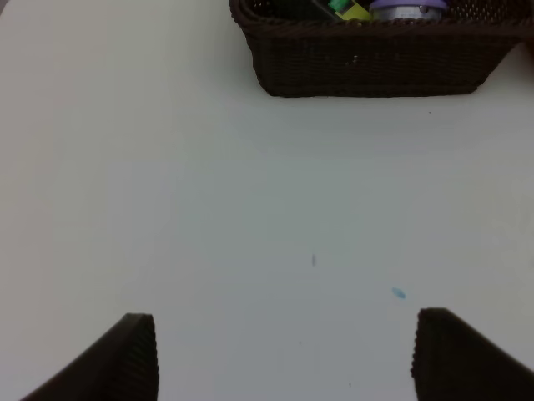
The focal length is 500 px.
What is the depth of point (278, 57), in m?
0.482
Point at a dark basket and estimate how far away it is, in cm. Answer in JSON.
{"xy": [375, 58], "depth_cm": 49.3}
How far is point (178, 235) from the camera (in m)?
0.434
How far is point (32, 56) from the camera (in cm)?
56.5
